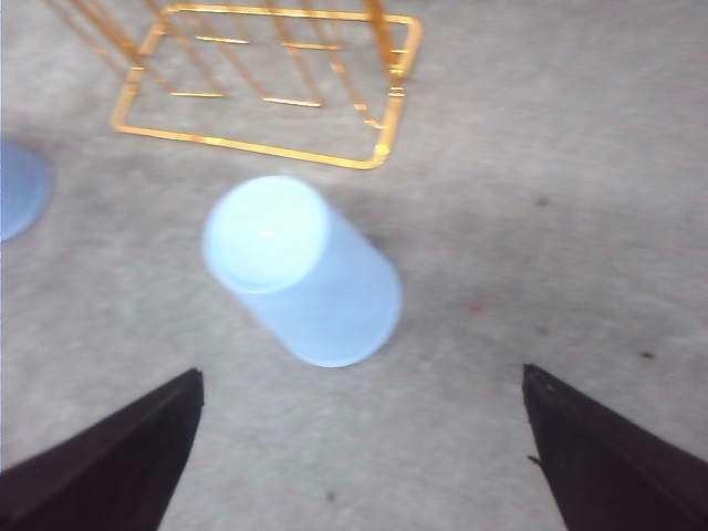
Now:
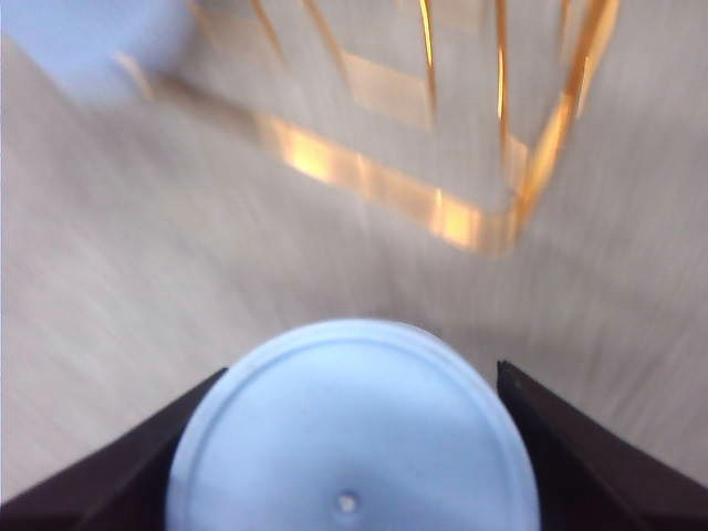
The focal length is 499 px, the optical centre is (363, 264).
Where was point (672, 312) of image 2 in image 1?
[487, 172]
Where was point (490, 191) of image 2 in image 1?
[366, 130]
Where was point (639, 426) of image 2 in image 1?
[481, 242]
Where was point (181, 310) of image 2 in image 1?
[175, 253]
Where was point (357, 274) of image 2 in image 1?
hidden
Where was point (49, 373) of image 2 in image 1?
[86, 318]
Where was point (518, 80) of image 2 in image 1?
[371, 62]
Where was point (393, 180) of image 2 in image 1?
[303, 139]
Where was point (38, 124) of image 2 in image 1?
[54, 162]
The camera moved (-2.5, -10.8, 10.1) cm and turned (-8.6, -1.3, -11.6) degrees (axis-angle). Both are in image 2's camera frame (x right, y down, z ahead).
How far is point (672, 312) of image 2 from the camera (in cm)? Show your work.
In image 1: (487, 172)
Lens distortion: small
Without the rotation = (487, 172) rotated by (8.6, 1.3, 11.6) degrees = (528, 121)
Parallax in y = 121 - 312 = -191 px
Pixels from centre = 121 - 264 = -143 px
Depth = (focal length · move down - pixels from centre · move ahead) / parallax = (499 · (-10.8) - (-143) · 10.1) / (-191) = (-5389.2 - (-1444.3)) / (-191) = -3944.9 / (-191) = 20.7 cm
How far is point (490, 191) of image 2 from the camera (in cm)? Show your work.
In image 1: (366, 130)
Lens distortion: small
Without the rotation = (366, 130) rotated by (8.6, 1.3, 11.6) degrees = (414, 51)
Parallax in y = 51 - 191 = -140 px
Pixels from centre = 51 - 264 = -213 px
Depth = (focal length · move down - pixels from centre · move ahead) / parallax = (499 · (-10.8) - (-213) · 10.1) / (-140) = (-5389.2 - (-2151.3)) / (-140) = -3237.9 / (-140) = 23.1 cm
